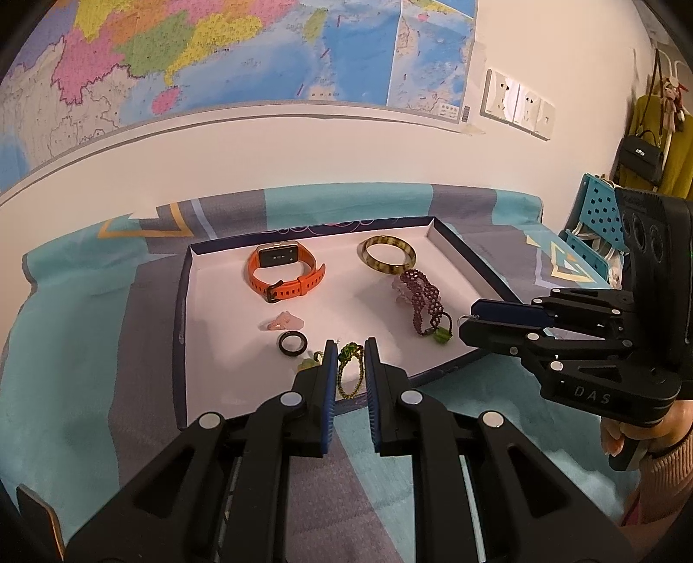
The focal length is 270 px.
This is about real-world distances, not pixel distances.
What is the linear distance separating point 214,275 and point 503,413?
292mm

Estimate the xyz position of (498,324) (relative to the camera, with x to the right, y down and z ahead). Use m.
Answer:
(0.089, 0.027, 0.139)

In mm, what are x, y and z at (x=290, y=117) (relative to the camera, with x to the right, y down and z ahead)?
(-69, -193, 270)

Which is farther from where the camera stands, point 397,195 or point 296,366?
point 397,195

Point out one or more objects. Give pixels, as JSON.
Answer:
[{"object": "wall map", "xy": [216, 52]}, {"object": "black ring", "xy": [292, 343]}]

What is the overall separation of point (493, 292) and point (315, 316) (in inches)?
7.34

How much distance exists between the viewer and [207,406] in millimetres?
148

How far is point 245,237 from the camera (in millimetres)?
256

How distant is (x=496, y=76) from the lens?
29.2 centimetres

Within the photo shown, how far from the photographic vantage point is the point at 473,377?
193 mm

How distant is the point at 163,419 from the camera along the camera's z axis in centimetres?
13.4

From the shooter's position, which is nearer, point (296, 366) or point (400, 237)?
point (296, 366)

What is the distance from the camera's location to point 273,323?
0.208 metres

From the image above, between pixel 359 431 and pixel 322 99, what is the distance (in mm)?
339

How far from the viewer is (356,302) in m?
0.243

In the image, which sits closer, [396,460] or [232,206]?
[396,460]

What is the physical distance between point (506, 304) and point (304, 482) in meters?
0.173

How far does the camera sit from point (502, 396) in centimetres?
17.9
